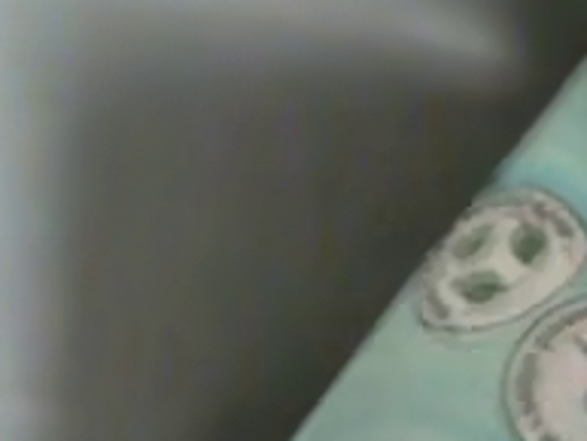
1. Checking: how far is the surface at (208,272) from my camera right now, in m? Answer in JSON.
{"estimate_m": 0.11}
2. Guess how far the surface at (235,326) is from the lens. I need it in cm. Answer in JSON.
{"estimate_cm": 11}
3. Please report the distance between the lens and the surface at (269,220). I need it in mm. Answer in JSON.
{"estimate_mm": 106}
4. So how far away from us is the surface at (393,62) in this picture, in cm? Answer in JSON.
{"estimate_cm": 10}
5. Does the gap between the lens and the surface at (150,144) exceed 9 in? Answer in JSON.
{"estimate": false}
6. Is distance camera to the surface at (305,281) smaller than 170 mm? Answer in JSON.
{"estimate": true}
